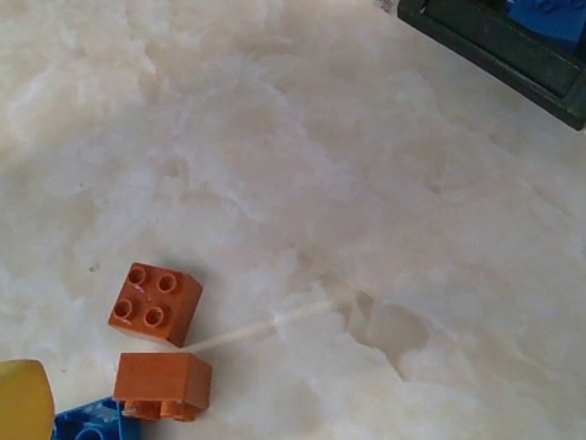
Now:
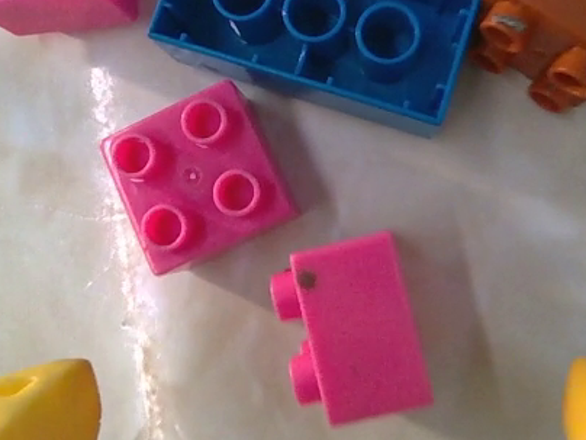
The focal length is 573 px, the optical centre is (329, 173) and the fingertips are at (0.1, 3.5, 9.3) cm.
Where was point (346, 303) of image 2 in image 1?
out of view
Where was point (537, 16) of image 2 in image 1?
[139, 401]
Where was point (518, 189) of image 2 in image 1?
out of view
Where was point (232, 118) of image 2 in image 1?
out of view
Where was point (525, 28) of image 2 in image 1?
[139, 407]
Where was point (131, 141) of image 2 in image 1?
out of view
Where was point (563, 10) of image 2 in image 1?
[146, 393]
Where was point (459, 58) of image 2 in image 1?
[121, 436]
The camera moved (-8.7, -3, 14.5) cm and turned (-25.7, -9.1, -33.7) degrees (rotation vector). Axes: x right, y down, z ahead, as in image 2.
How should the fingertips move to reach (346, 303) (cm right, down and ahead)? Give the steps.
In image 1: out of view, so can't triangulate
Depth by eye ~ 10.2 cm
Right of the camera = (x - centre x) * depth / focal length = (346 - 329) * 10.2 / 573 = 0.3 cm
Down from the camera = (y - centre y) * depth / focal length = (303 - 173) * 10.2 / 573 = 2.3 cm
From the fingertips = (right, down, depth) - fingertips = (0.3, 2.3, 10.2) - (0.1, 3.5, 9.3) = (0.2, -1.2, 0.9) cm
Would the fingertips close on that exact spot? maybe
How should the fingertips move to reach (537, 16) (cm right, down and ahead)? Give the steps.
In image 1: (139, 401)
Lens distortion: small
With the camera's turn undone = (139, 401) rotated by (25.7, 9.1, 33.7) degrees = (222, 37)
Shift in x = 222 - 537 = -315 px
Pixels from centre = 222 - 329 = -107 px
Depth = (focal length * move right - pixels from centre * move ahead) / shift = (573 * (-8.7) - (-107) * 14.5) / (-315) = (-4985.1 - (-1551.5)) / (-315) = -3433.6 / (-315) = 10.9 cm
Right of the camera = (x - centre x) * depth / focal length = (537 - 329) * 10.9 / 573 = 4.0 cm
Down from the camera = (y - centre y) * depth / focal length = (16 - 173) * 10.9 / 573 = -3.0 cm
From the fingertips = (right, down, depth) - fingertips = (4.0, -3.0, 10.9) - (0.1, 3.5, 9.3) = (3.9, -6.5, 1.6) cm
Would the fingertips close on that exact spot? no
